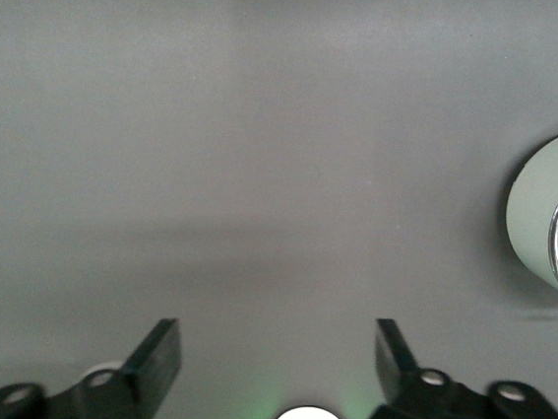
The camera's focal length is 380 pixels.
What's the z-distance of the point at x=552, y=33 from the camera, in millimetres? 504 mm
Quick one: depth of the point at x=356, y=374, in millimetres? 678 mm
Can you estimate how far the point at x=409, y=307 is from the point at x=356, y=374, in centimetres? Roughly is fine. 16 cm
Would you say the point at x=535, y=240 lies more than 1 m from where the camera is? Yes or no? No
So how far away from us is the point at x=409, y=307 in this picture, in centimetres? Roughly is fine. 63 cm
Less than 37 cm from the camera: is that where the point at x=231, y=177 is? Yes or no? No
